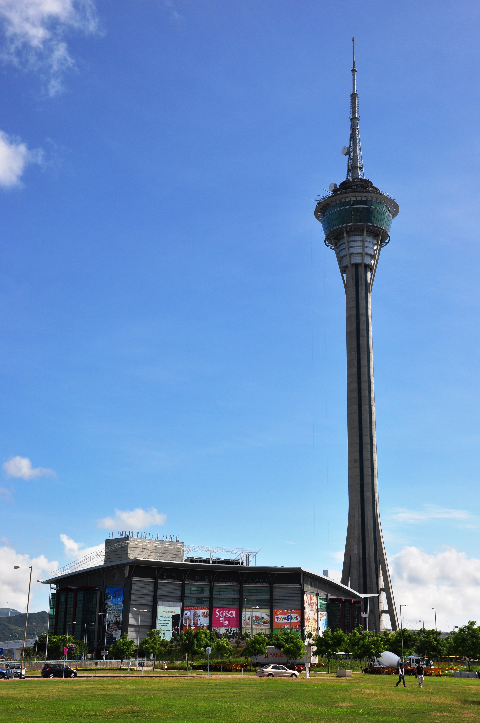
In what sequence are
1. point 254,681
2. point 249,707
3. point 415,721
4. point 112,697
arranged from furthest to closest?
point 254,681 > point 112,697 > point 249,707 > point 415,721

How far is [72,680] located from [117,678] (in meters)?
5.37

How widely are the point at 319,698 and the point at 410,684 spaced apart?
21.9 meters

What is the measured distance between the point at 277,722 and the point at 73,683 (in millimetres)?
34702

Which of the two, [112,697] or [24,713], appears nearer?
[24,713]

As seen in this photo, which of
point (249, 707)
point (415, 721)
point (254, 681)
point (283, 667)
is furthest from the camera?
point (283, 667)

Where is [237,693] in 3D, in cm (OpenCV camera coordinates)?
(-15, 2071, 4116)

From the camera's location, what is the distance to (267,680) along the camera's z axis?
2318 inches

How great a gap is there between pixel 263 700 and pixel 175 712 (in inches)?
330

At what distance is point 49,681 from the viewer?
5759cm

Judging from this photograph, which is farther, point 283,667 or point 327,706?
point 283,667

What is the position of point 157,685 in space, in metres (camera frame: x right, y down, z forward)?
(-6.29, 24.74, 50.31)

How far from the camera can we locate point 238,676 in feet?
225

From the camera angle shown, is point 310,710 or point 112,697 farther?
point 112,697

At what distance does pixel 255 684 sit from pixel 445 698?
59.8 ft

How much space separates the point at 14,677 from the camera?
2625 inches

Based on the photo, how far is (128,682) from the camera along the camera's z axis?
5506 centimetres

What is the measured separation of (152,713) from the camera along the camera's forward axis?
27.9 metres

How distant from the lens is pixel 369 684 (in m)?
54.1

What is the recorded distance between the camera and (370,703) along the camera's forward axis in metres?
34.2

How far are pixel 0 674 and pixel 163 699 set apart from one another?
36.7 m

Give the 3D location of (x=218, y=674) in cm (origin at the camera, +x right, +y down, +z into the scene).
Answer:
(-250, 3599, 7600)

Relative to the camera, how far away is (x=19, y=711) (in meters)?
29.7
